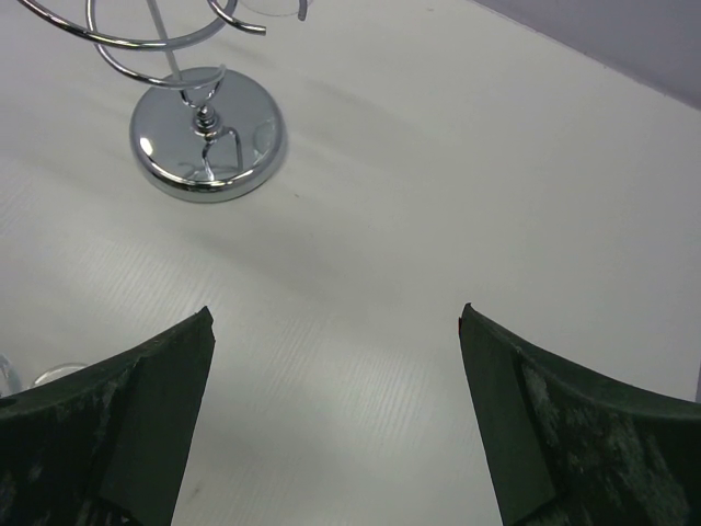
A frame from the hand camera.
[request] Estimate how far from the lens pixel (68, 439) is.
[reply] 7.4cm
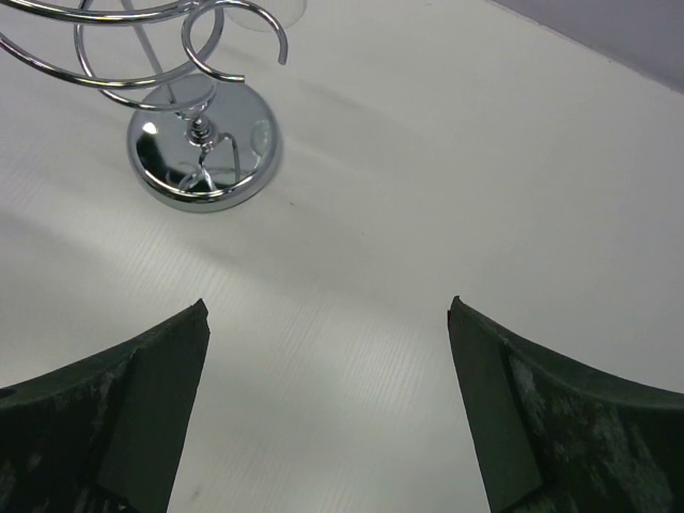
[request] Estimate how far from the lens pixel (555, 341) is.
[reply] 40.8cm
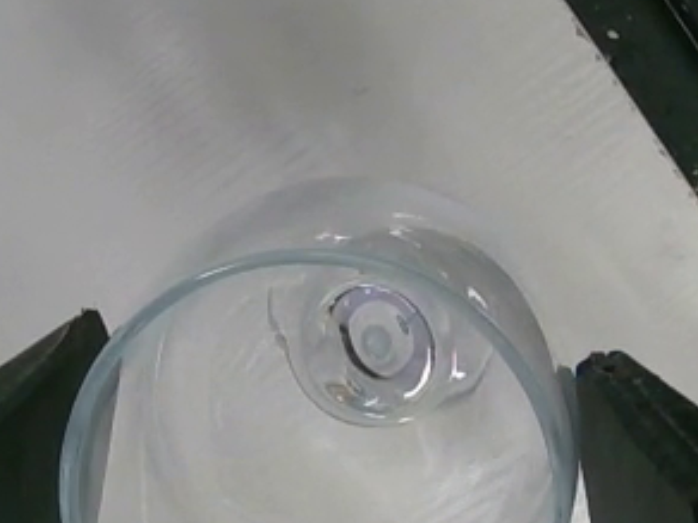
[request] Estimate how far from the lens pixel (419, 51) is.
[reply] 29.8cm
